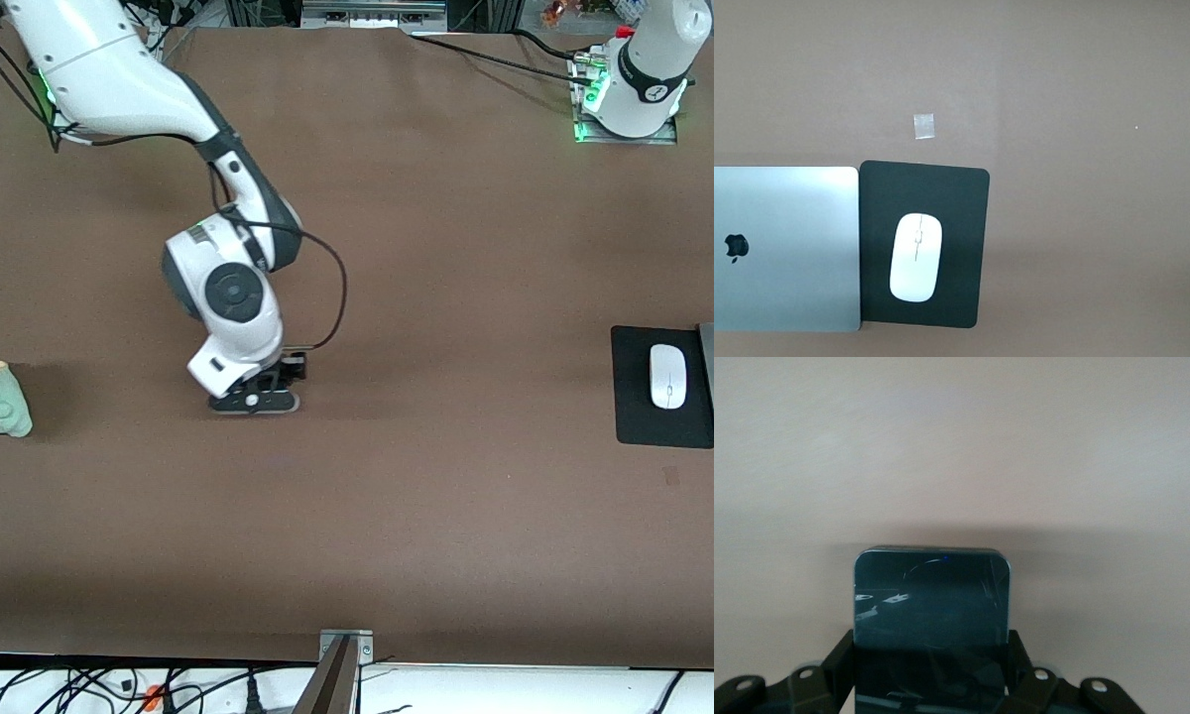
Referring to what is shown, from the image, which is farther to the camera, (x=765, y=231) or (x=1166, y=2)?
(x=1166, y=2)

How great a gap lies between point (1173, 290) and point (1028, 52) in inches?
14.06

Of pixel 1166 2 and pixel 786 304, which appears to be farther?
pixel 1166 2

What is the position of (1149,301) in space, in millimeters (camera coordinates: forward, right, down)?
(565, 255, 159)

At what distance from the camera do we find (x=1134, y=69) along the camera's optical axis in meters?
0.552

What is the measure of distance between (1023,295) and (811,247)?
27.6 cm

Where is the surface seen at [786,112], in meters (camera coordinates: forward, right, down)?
(0.524, -0.204, -0.082)

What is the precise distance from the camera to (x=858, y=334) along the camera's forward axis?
539 mm

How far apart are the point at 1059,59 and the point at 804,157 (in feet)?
1.099

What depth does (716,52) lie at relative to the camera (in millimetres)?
515

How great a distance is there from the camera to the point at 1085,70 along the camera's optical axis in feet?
1.798

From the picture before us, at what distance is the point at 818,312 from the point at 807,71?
29.8cm

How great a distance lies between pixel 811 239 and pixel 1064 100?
355 mm

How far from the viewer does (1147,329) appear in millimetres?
566

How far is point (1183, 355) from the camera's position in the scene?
0.571 meters

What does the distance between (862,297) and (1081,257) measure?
28.5cm

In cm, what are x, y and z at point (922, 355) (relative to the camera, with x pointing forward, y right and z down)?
(54.6, -3.8, 23.1)

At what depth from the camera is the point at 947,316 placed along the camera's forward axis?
1.788 feet

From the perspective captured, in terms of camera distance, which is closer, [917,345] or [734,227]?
[734,227]

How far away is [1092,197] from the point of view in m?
0.555

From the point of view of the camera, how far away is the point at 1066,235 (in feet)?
1.818
